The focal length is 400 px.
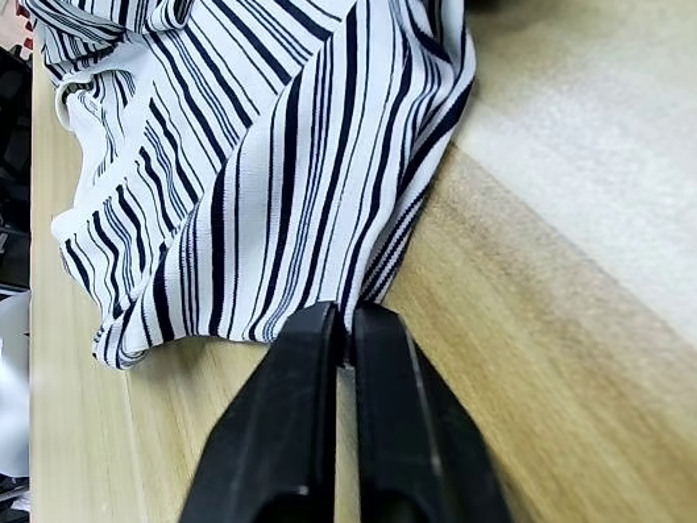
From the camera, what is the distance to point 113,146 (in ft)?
0.737

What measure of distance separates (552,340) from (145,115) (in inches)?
8.51

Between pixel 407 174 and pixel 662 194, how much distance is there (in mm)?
49

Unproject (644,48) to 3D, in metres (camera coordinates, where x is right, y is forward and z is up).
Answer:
(0.050, 0.069, 0.036)

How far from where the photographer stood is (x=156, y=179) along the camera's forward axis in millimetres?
187

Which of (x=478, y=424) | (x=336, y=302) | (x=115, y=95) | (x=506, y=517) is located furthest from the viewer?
(x=115, y=95)

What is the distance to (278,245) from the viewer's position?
120mm

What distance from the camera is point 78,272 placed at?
0.207 m

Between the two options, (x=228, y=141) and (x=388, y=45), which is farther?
(x=228, y=141)

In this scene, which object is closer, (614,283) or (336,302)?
(614,283)

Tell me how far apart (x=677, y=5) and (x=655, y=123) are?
21mm

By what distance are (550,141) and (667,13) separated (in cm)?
2.6

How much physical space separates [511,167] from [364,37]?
0.057 meters

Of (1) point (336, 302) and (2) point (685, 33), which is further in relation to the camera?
(1) point (336, 302)

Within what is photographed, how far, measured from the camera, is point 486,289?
0.259 feet

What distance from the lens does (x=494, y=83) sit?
0.292 feet

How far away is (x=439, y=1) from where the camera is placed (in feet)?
0.306

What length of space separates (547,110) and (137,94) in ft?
0.709

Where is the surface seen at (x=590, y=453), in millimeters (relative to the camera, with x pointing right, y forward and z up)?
(38, 61, -30)

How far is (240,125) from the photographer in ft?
0.504

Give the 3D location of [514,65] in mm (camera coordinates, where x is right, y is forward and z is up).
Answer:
(35, 87, 41)

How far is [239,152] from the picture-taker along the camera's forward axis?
12.1 cm

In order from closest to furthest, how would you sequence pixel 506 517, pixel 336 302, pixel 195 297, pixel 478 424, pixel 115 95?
pixel 506 517 → pixel 478 424 → pixel 336 302 → pixel 195 297 → pixel 115 95
